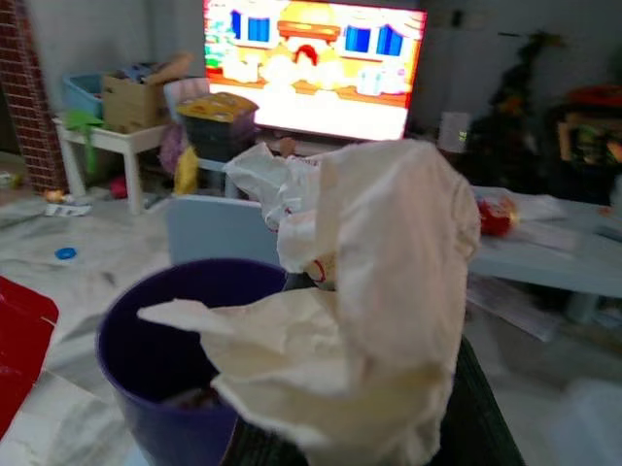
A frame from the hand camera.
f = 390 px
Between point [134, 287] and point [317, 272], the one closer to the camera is point [317, 272].
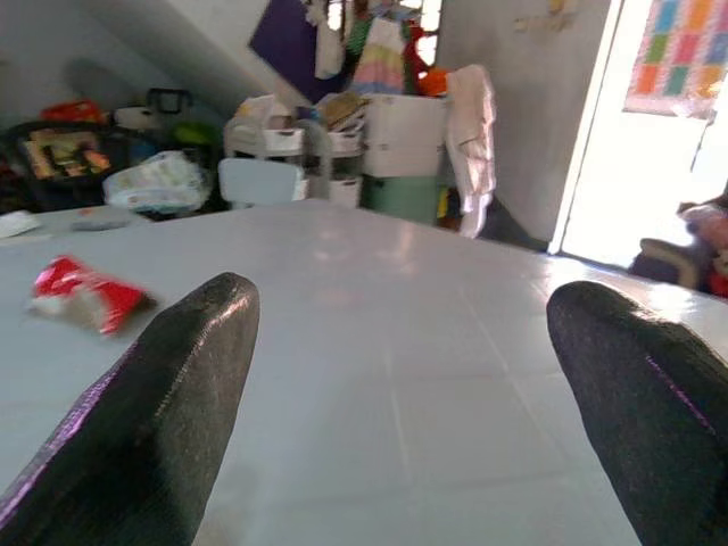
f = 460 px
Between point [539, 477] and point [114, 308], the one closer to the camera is point [539, 477].
